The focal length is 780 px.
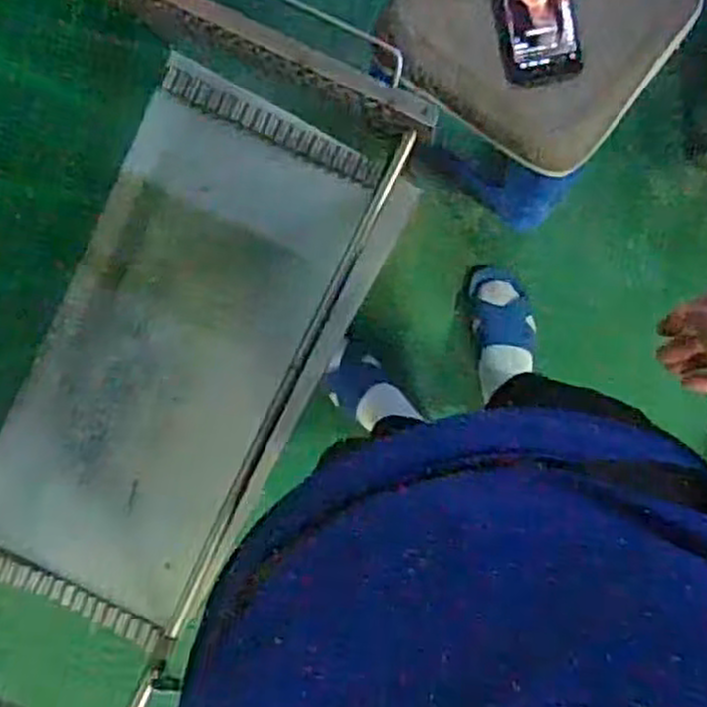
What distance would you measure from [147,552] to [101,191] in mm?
410

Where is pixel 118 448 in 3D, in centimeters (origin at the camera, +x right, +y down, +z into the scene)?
(-26.5, 10.4, 91.4)

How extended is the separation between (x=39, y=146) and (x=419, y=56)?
43.4cm

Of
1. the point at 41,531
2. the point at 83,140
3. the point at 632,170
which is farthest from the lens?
the point at 632,170

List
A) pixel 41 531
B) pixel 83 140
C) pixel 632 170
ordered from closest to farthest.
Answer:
pixel 83 140
pixel 41 531
pixel 632 170

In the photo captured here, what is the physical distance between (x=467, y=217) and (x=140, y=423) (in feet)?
2.172

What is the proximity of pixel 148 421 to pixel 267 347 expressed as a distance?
160 millimetres

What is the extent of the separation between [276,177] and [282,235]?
0.210 feet

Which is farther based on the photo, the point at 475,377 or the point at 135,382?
the point at 475,377

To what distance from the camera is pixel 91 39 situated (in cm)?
78.3

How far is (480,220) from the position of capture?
51.04 inches

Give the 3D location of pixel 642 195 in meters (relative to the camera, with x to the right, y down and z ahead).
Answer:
(0.495, -0.272, 1.303)

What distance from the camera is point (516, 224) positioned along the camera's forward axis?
4.188ft

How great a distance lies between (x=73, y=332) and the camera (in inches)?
34.89

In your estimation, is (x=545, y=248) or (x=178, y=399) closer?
(x=178, y=399)

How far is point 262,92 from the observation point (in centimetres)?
83.4

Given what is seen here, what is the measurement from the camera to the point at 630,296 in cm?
135.3

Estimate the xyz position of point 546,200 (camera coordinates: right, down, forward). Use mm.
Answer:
(317, -254, 1259)

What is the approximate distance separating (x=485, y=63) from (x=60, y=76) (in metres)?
0.464

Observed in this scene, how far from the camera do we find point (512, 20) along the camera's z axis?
2.811 ft

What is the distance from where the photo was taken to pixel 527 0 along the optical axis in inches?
33.37

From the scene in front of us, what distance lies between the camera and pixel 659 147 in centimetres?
133.3

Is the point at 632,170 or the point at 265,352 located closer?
the point at 265,352
